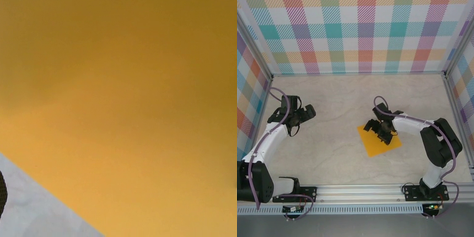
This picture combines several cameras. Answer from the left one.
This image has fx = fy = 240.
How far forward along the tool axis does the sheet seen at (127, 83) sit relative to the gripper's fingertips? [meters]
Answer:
In the gripper's forward direction, the gap from the tips to the sheet seen at (127, 83) measures 0.013 meters.
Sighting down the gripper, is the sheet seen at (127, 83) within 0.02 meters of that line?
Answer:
nope
